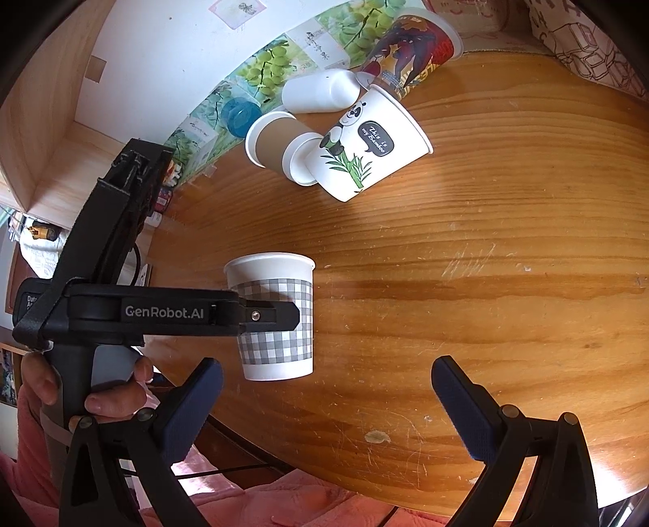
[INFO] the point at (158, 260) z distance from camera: 0.485 m
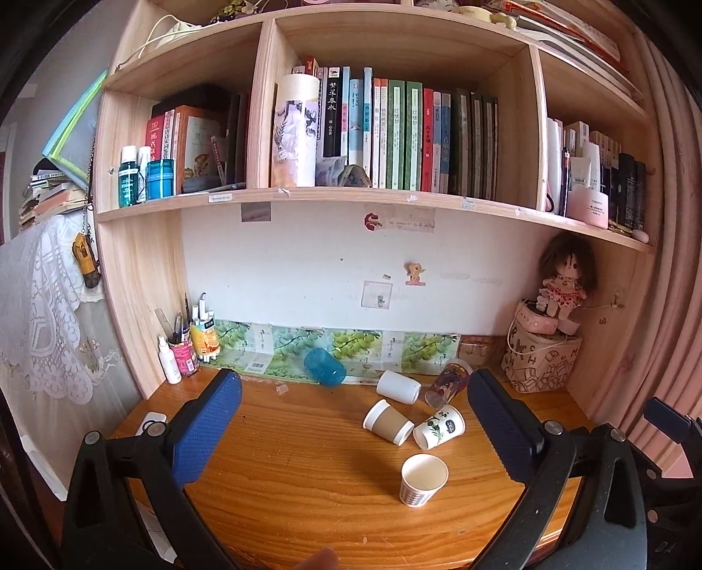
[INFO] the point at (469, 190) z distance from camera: 0.416 m
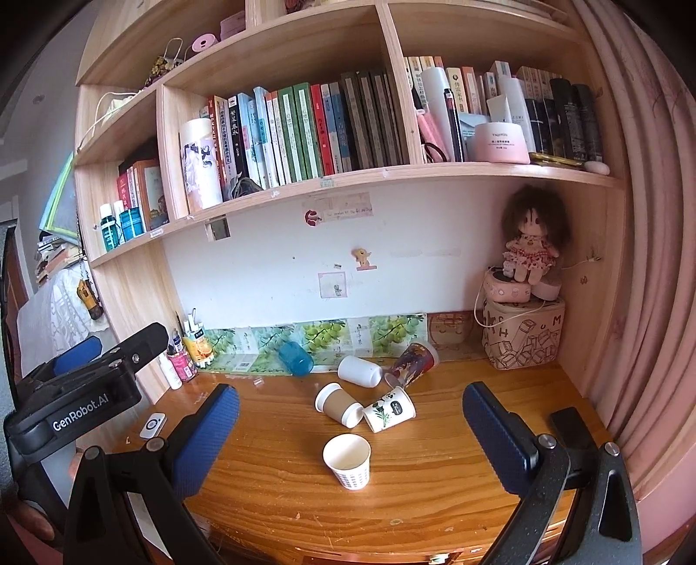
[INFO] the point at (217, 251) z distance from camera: 0.690 m
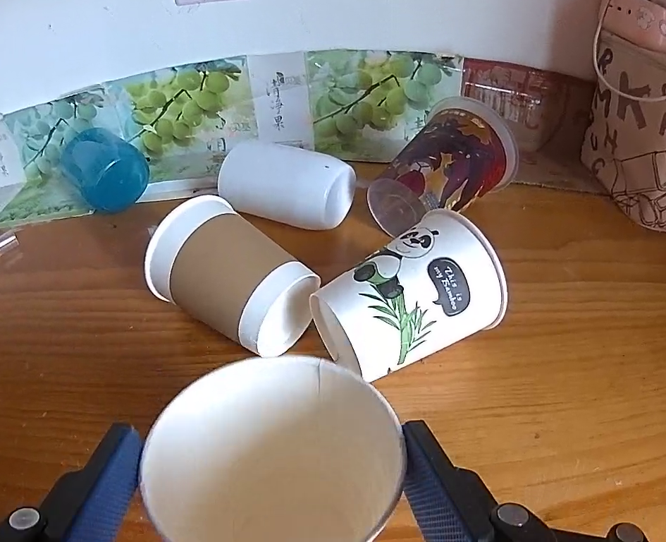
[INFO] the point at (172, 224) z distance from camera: 0.223 m
